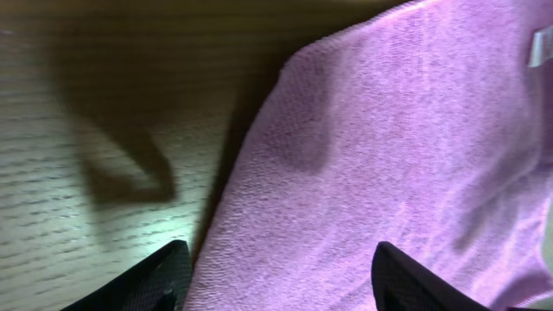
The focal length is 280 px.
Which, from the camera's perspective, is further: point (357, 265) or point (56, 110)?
point (357, 265)

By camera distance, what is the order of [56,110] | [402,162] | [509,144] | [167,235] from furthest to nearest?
[509,144]
[402,162]
[167,235]
[56,110]

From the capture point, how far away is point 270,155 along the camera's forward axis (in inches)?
4.82

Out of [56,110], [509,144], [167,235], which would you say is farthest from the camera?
[509,144]

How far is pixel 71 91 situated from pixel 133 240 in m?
0.058

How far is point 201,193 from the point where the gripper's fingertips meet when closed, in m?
0.041

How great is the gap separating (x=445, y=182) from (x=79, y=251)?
7.79 inches

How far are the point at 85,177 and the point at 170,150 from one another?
0.029 m

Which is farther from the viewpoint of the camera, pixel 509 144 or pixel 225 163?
pixel 509 144

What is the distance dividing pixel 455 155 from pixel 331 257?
0.103 metres

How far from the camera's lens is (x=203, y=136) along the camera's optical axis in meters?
0.108

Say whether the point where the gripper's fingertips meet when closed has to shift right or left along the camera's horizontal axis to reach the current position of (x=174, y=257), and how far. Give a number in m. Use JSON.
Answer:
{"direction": "left", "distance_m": 0.031}

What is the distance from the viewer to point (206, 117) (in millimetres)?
106

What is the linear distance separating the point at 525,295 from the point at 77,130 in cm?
36.2

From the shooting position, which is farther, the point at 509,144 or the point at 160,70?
the point at 509,144

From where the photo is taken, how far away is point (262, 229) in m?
0.131

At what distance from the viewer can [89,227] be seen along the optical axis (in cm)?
10.1

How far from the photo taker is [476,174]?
193mm

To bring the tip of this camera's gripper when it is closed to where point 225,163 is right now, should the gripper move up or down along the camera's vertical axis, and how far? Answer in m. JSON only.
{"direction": "up", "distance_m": 0.031}

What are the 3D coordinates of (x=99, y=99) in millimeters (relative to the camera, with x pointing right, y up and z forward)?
(-58, 18, 90)

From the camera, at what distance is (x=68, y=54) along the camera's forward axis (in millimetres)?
84

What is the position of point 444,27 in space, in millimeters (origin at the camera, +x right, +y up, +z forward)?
(84, 65, 139)

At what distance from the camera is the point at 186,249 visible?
0.098m

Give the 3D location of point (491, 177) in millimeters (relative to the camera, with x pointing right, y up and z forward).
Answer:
(155, -16, 202)

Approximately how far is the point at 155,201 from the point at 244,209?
0.037 metres

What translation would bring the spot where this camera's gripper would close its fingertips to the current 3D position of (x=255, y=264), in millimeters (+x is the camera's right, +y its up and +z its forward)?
(-10, -19, 41)

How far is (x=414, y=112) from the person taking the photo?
14.9 centimetres
